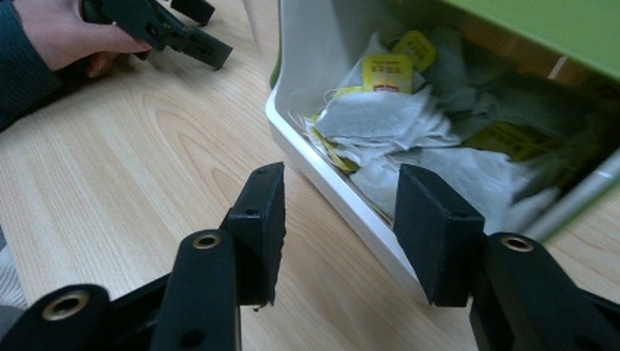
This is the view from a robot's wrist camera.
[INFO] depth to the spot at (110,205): 0.210 meters
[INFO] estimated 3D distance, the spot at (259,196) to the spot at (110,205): 0.175 meters
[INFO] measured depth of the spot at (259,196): 0.083 meters
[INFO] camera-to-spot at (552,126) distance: 0.149 meters
